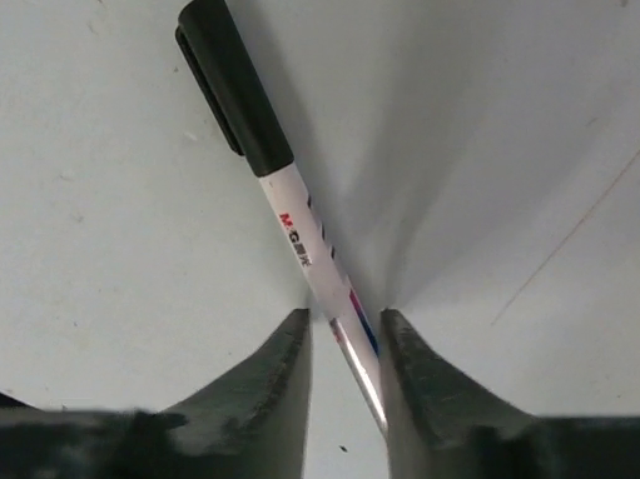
depth from camera for the marker at <294, 226> Answer: About 0.139 m.
depth from camera for the spot at pixel <452, 327> Answer: About 0.155 m.
depth from camera for the spot at pixel <441, 93> Answer: About 0.136 m.
depth from camera for the spot at pixel <425, 410> Answer: About 0.078 m.
depth from camera for the spot at pixel <351, 205> Answer: About 0.144 m.
